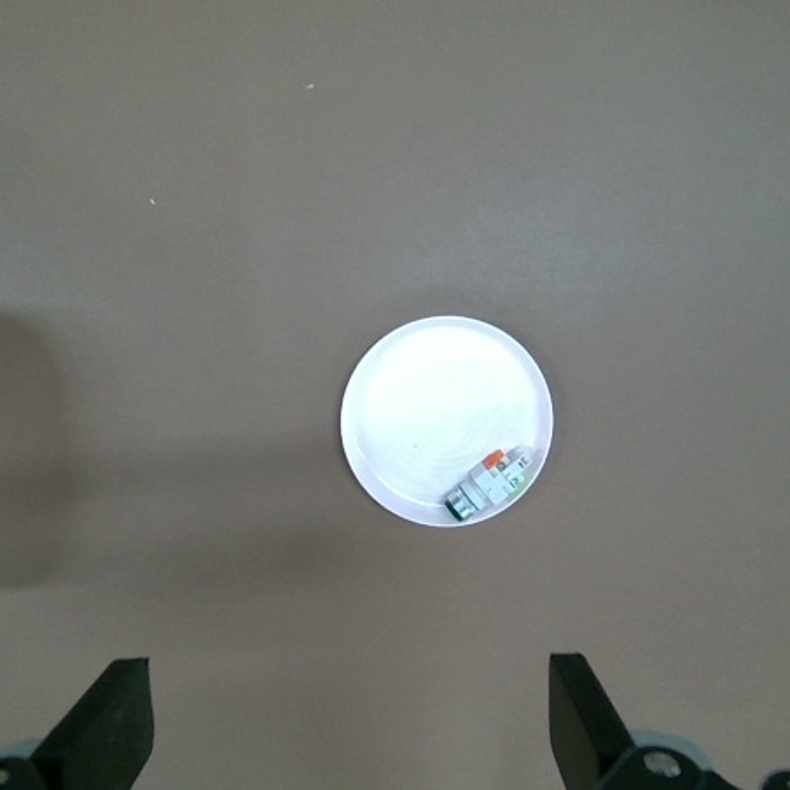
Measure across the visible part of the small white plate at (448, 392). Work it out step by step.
True span ≈ 18.5 cm
Opposite edges: (341, 421), (553, 421)
Apparent span = 553 − 341 = 212 px
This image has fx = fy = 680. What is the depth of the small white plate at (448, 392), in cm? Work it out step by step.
Depth = focal length × true span / apparent span = 680 × 18.5 / 212 = 59.3 cm
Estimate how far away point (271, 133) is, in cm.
57.6
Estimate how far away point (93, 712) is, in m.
0.124
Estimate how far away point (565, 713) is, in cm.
13.5
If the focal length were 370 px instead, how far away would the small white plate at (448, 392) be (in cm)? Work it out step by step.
Depth = focal length × true span / apparent span = 370 × 18.5 / 212 = 32.3 cm
